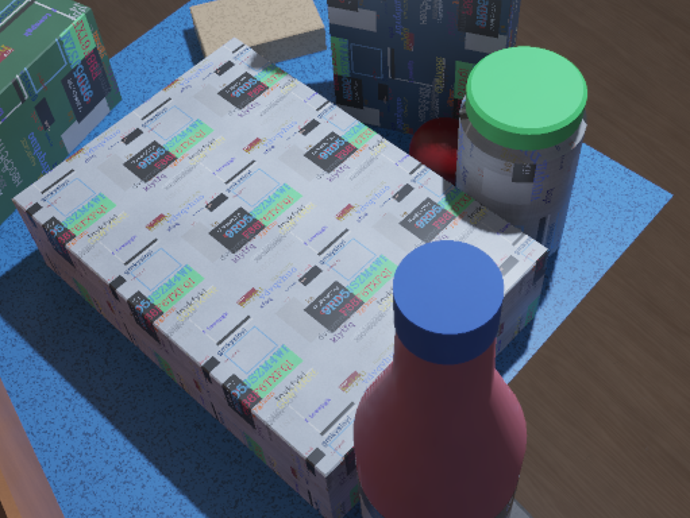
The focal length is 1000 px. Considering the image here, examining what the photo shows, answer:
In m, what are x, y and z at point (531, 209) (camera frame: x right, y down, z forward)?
(0.092, -0.024, 0.491)

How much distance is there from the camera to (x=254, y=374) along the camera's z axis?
447 millimetres

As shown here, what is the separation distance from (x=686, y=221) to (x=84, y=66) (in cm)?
117.1

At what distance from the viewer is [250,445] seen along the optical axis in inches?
19.13

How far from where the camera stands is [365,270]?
1.558 feet

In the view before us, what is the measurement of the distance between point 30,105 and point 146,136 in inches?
3.08

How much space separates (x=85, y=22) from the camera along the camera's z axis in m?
0.57

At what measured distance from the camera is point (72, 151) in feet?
2.00

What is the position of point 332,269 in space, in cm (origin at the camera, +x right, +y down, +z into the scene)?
(-0.6, 0.5, 47.6)

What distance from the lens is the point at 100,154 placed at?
524 millimetres

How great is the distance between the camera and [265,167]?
51.4 cm

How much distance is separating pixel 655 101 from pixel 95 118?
1.27 m

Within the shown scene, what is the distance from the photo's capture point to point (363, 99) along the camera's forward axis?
0.59 m

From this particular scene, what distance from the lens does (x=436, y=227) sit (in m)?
0.49

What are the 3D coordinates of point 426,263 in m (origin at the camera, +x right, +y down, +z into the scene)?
(0.022, 0.001, 0.272)
